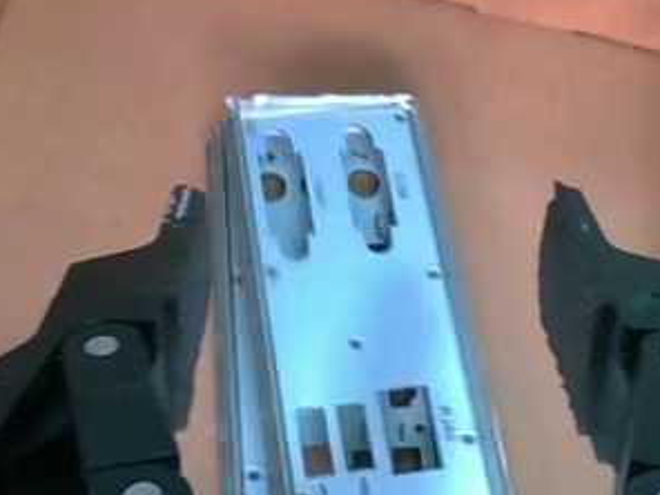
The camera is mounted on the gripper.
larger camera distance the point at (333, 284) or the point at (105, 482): the point at (333, 284)
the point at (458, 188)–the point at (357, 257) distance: 1.9 inches
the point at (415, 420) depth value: 6.9 inches
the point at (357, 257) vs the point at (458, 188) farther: the point at (458, 188)
